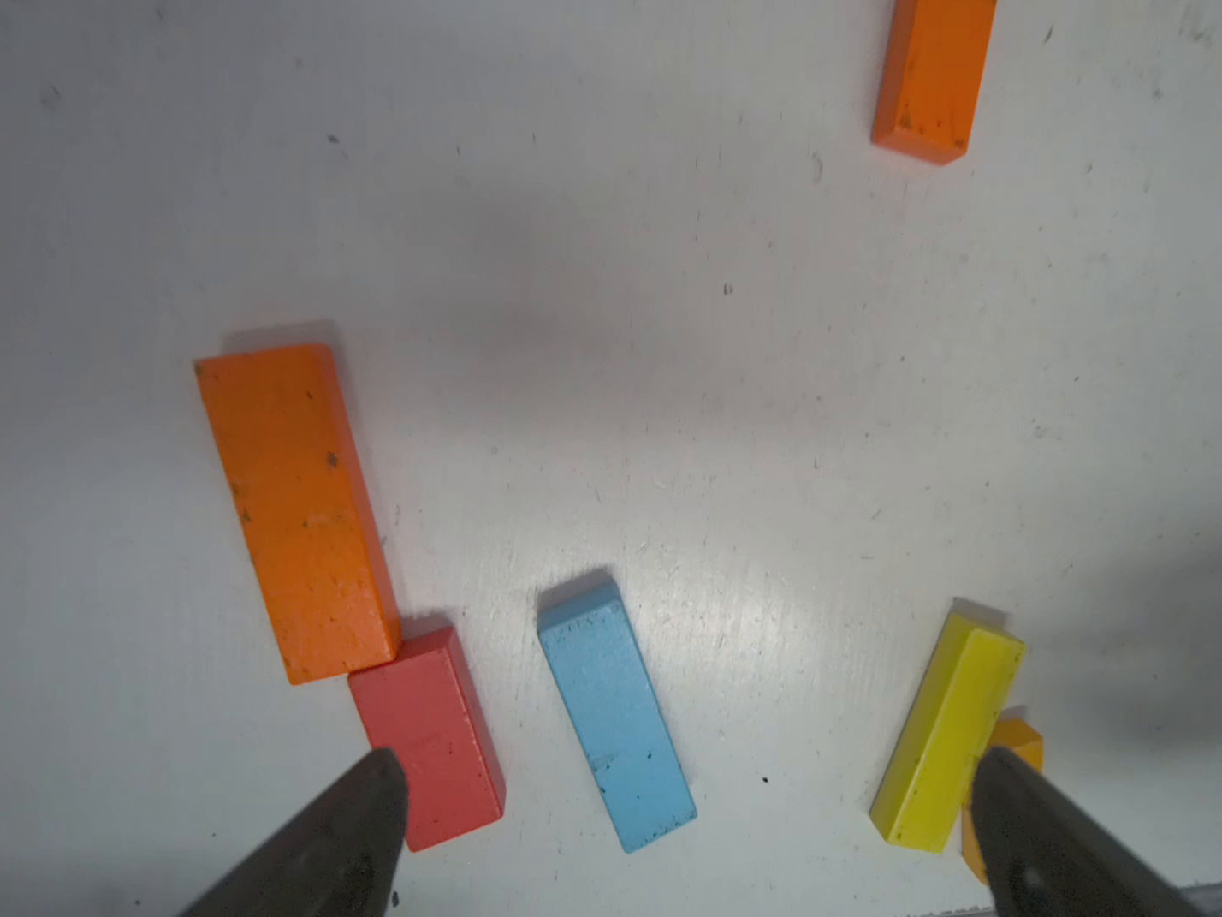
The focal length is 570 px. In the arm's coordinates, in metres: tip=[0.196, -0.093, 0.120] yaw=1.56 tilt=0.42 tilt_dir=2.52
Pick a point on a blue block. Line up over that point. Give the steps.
Blue block: at (588, 640)
Where the gripper would land: (579, 551)
Gap right in the image ≈ 0.001 m
Gap up in the image ≈ -0.024 m
Image right, in the arm's axes = (cos(yaw), sin(yaw)) = (cos(1.56), sin(1.56)) = (0.011, 1.000)
Image up, in the arm's axes = (-sin(yaw), cos(yaw)) = (-1.000, 0.011)
Move = gap right × image right + gap up × image up = 0.001 × (0.011, 1.000) + (-0.024) × (-1.000, 0.011) = (0.024, 0.001) m
New position = tip + move = (0.196, -0.093) + (0.024, 0.001) = (0.220, -0.092) m
Distance to move = √(0.024² + 0.001²) = 0.024 m
Lined up already (within 0.02 m)? 0.024 ≥ 0.02, so no
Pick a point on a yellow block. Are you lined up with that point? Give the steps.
Yellow block: at (975, 662)
Where the gripper would land: (579, 551)
Gap right in the image ≈ 0.154 m
Gap up in the image ≈ -0.050 m
Image right, in the arm's axes = (cos(yaw), sin(yaw)) = (cos(1.56), sin(1.56)) = (0.011, 1.000)
Image up, in the arm's axes = (-sin(yaw), cos(yaw)) = (-1.000, 0.011)
Move = gap right × image right + gap up × image up = 0.154 × (0.011, 1.000) + (-0.050) × (-1.000, 0.011) = (0.052, 0.153) m
New position = tip + move = (0.196, -0.093) + (0.052, 0.153) = (0.248, 0.060) m
Distance to move = √(0.052² + 0.153²) = 0.162 m
Lined up (within 0.02 m)? 0.162 ≥ 0.02, so no
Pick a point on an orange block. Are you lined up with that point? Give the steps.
Orange block: at (274, 401)
Where the gripper would land: (579, 551)
Gap right in the image ≈ -0.085 m
Gap up in the image ≈ 0.051 m
Image right, in the arm's axes = (cos(yaw), sin(yaw)) = (cos(1.56), sin(1.56)) = (0.011, 1.000)
Image up, in the arm's axes = (-sin(yaw), cos(yaw)) = (-1.000, 0.011)
Move = gap right × image right + gap up × image up = -0.085 × (0.011, 1.000) + 0.051 × (-1.000, 0.011) = (-0.052, -0.084) m
New position = tip + move = (0.196, -0.093) + (-0.052, -0.084) = (0.144, -0.177) m
Distance to move = √((-0.052)² + (-0.084)²) = 0.099 m
Lined up (within 0.02 m)? 0.099 ≥ 0.02, so no
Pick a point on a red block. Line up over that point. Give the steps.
Red block: at (417, 697)
Where the gripper would land: (579, 551)
Gap right in the image ≈ -0.054 m
Gap up in the image ≈ -0.038 m
Image right, in the arm's axes = (cos(yaw), sin(yaw)) = (cos(1.56), sin(1.56)) = (0.011, 1.000)
Image up, in the arm's axes = (-sin(yaw), cos(yaw)) = (-1.000, 0.011)
Move = gap right × image right + gap up × image up = -0.054 × (0.011, 1.000) + (-0.038) × (-1.000, 0.011) = (0.037, -0.054) m
New position = tip + move = (0.196, -0.093) + (0.037, -0.054) = (0.233, -0.147) m
Distance to move = √(0.037² + (-0.054)²) = 0.065 m
Lined up already (within 0.02 m)? 0.065 ≥ 0.02, so no
